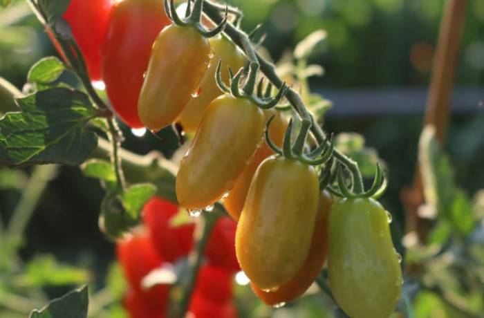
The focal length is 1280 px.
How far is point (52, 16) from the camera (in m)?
0.442
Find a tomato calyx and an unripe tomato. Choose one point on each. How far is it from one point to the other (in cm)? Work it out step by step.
Tomato calyx: at (249, 87), depth ≈ 43.2 cm
Unripe tomato: at (278, 222), depth ≈ 42.7 cm
Offset in the image plane ≈ 4.6 cm
Depth offset = 43.2 − 42.7 = 0.5 cm
Total distance = √(offset in the image plane² + depth offset²) = √(4.6² + 0.5²) = 4.6 cm
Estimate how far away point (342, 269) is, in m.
0.435
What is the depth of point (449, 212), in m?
0.639
